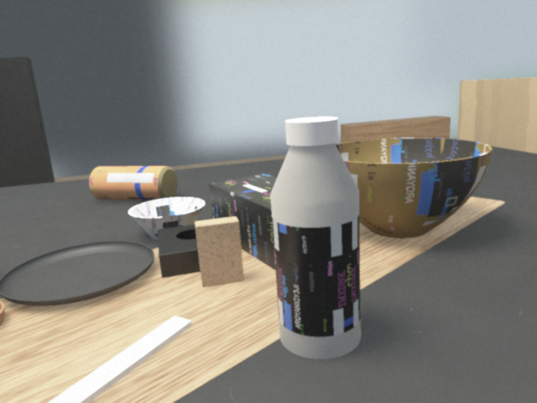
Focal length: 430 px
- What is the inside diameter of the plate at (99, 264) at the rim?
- 13 cm
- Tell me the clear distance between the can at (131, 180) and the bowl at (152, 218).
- 10 cm
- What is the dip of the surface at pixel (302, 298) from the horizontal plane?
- 90 deg
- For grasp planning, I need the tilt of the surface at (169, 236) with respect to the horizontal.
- 0 deg
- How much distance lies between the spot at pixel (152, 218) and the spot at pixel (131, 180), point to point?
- 21 cm
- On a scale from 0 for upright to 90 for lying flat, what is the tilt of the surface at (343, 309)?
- 0 deg
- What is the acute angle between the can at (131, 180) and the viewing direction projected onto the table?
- 70 deg
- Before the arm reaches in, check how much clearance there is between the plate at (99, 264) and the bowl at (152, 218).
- 3 cm
